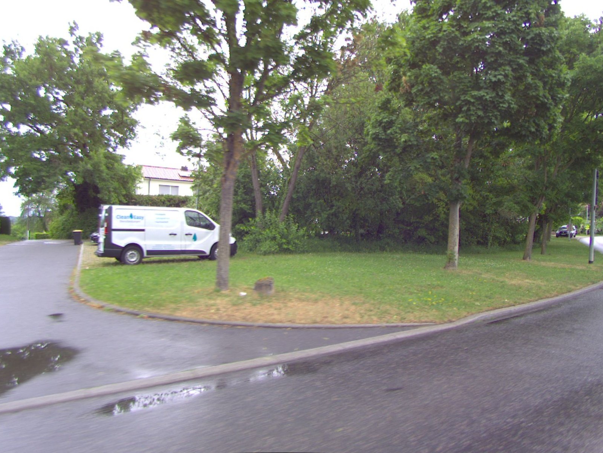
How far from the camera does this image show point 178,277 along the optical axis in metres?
8.80

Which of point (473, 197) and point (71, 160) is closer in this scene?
point (473, 197)

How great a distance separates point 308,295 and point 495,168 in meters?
15.4

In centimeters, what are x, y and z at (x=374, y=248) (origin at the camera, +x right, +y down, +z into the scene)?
(338, 100, 1749)

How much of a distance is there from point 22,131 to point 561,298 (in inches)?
1671

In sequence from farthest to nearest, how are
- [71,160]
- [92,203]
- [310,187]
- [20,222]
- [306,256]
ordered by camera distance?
[20,222], [92,203], [71,160], [310,187], [306,256]

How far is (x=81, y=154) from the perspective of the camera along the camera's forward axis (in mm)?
33396

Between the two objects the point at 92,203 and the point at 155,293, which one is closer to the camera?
the point at 155,293

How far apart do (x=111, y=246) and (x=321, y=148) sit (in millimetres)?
9388

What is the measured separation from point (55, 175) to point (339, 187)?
23547mm

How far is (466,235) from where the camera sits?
24.6m

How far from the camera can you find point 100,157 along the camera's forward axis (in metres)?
29.0

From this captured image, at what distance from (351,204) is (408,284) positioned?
938 centimetres

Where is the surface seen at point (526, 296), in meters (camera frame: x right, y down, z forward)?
(4.97, 1.49, 8.47)

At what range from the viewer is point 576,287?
1053cm

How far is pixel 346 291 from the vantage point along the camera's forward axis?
781cm

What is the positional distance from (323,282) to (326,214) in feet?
28.5

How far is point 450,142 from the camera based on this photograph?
1215 centimetres

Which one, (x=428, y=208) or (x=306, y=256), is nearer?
(x=306, y=256)

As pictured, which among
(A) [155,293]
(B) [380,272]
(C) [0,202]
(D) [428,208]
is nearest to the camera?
(A) [155,293]

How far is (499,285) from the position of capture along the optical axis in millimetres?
9365

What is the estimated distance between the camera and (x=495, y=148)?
14.3m

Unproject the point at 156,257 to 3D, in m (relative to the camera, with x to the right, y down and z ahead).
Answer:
(-5.30, 1.09, 13.28)
